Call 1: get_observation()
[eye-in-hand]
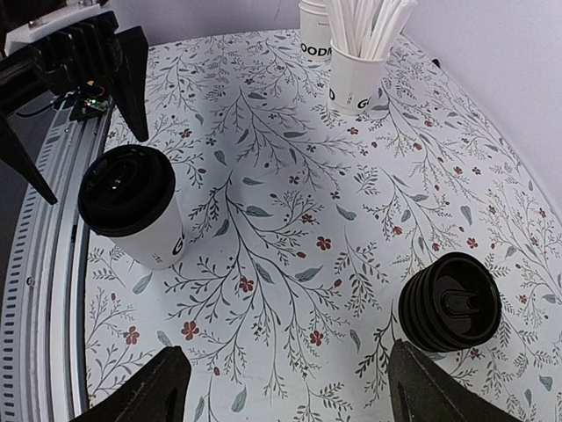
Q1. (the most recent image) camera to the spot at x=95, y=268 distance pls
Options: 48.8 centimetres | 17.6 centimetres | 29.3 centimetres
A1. 29.3 centimetres

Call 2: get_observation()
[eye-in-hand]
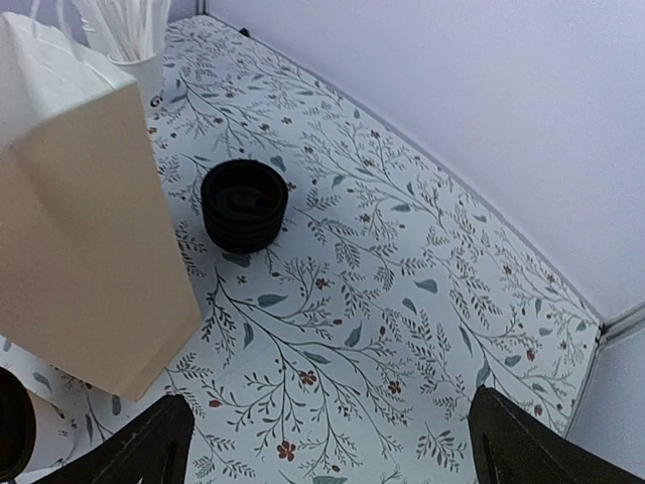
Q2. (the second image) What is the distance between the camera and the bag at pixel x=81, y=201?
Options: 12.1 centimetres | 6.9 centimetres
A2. 12.1 centimetres

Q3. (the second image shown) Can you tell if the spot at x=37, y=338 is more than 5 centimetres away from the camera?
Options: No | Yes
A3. Yes

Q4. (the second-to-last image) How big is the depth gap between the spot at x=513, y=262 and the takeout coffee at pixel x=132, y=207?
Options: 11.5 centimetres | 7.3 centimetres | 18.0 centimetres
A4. 11.5 centimetres

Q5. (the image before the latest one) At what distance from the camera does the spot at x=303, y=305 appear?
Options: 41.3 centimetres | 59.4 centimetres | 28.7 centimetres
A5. 28.7 centimetres

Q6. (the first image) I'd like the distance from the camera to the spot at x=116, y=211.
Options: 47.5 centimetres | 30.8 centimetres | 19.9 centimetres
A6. 19.9 centimetres

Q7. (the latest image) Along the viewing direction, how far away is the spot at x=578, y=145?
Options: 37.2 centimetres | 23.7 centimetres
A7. 37.2 centimetres

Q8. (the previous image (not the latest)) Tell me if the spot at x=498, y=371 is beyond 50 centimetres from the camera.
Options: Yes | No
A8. No

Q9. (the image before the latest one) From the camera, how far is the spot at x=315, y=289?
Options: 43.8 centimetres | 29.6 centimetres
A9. 29.6 centimetres

